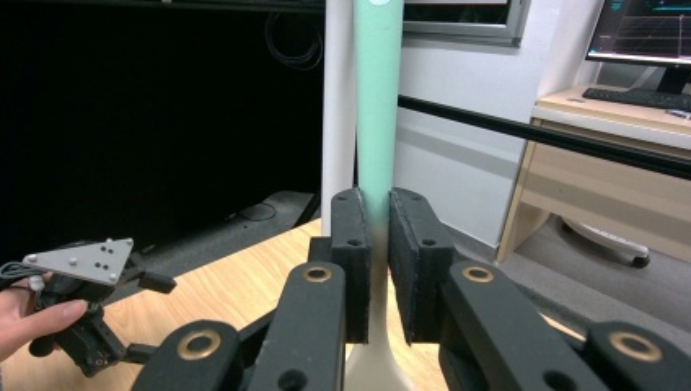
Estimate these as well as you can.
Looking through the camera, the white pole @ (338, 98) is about 19 centimetres away.
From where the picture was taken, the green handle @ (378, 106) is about 9 centimetres away.
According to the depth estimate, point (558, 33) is 118 centimetres from the camera.
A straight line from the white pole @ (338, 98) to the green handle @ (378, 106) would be 11 centimetres long.
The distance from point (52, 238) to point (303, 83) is 118 centimetres.
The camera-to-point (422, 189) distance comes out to 177 centimetres.
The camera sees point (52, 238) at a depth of 122 centimetres.
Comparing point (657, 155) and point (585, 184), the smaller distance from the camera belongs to point (657, 155).
